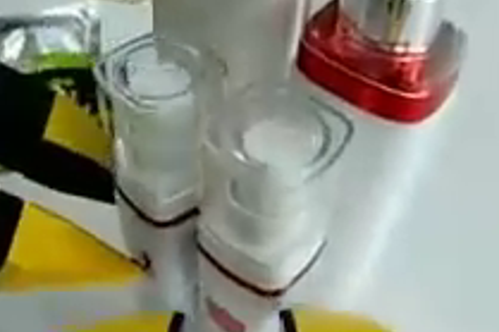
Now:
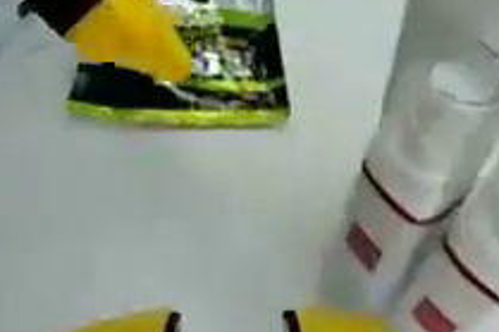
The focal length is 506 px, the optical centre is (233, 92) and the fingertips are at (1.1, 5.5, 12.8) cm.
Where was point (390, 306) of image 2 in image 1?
[195, 313]
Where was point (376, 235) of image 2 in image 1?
[146, 245]
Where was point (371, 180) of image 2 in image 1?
[123, 192]
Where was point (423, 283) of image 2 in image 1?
[204, 286]
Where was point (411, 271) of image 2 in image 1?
[192, 276]
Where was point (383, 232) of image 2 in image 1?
[148, 243]
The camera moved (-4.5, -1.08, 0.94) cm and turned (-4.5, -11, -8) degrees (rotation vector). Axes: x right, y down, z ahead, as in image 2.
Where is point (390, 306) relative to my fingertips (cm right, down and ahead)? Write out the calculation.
Match in image 1: (195, 313)
Lens distortion: too large to triangulate
Estimated depth ~ 16.3 cm
Right of the camera ~ 5.6 cm
Down from the camera ~ 7.7 cm
From the fingertips = (right, down, depth) - fingertips = (5.6, 7.7, 16.3) - (1.1, 5.5, 12.8) = (4.5, 2.2, 3.5) cm
Would closing now pinch that exact spot? no
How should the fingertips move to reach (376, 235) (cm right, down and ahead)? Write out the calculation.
Match in image 1: (146, 245)
Lens distortion: too large to triangulate
Estimated depth ~ 14.4 cm
Right of the camera ~ 4.3 cm
Down from the camera ~ 4.3 cm
From the fingertips = (right, down, depth) - fingertips = (4.3, 4.3, 14.4) - (1.1, 5.5, 12.8) = (3.2, -1.2, 1.6) cm
Would closing now pinch that exact spot? no
